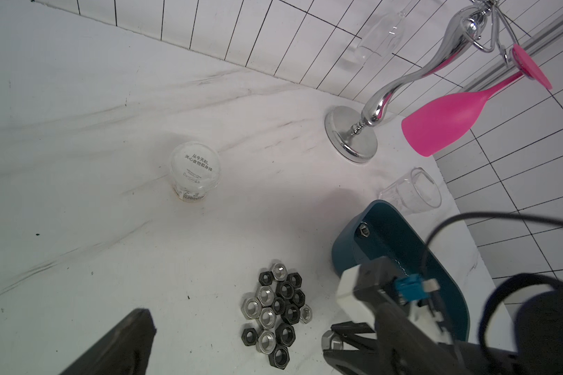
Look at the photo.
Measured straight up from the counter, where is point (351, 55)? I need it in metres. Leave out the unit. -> 0.10
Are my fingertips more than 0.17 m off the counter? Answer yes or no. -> Yes
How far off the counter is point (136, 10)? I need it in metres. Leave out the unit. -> 0.03
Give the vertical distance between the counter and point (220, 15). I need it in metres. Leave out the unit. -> 0.07
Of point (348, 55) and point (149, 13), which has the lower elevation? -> point (149, 13)
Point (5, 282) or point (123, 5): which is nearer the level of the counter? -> point (5, 282)
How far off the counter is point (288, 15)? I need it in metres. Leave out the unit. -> 0.12
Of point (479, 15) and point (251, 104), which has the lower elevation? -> point (251, 104)
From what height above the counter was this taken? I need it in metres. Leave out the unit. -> 0.33
